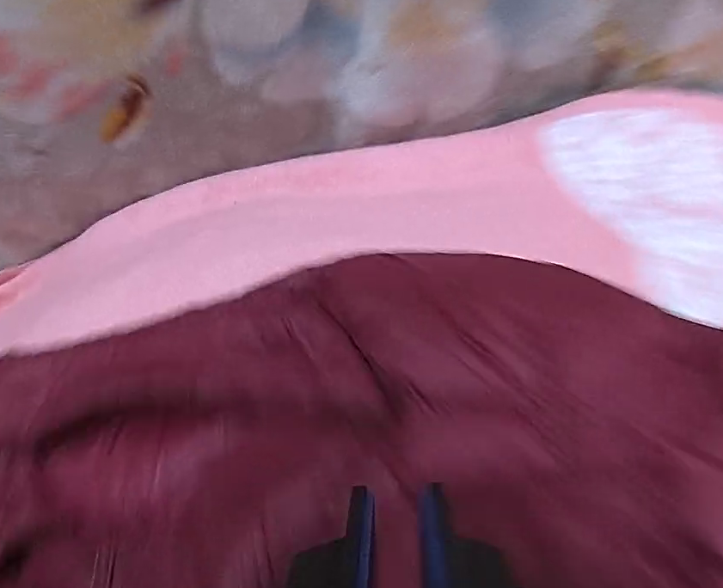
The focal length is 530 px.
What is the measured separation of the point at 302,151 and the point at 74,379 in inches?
7.91

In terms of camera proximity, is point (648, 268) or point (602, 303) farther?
point (648, 268)

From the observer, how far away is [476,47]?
0.278m

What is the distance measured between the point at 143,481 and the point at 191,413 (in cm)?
3.4

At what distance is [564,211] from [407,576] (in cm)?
19.4

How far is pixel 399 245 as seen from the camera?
0.846 feet

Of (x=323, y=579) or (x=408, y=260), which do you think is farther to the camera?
(x=408, y=260)

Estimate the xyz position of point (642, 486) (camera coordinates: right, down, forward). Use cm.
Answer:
(7.7, 5.0, 12.3)

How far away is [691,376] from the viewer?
5.53 inches

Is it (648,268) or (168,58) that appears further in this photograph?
(168,58)

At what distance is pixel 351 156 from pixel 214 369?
0.174m

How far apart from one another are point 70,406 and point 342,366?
0.146m

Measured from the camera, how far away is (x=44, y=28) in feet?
0.762

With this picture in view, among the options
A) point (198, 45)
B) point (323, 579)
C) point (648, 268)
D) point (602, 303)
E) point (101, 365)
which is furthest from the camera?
point (198, 45)

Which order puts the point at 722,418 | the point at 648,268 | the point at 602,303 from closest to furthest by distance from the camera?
1. the point at 722,418
2. the point at 602,303
3. the point at 648,268

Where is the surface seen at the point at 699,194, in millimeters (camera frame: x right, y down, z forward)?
(170, -57, 230)

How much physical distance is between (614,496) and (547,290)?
3.16 inches

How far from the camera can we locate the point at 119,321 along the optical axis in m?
0.278

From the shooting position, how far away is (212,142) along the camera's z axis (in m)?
0.328

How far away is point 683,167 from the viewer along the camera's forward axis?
9.60 inches

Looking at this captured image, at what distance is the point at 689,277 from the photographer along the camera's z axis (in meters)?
0.197

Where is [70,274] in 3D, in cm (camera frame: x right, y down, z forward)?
(-20.8, -2.0, 34.1)

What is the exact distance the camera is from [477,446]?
0.146 meters
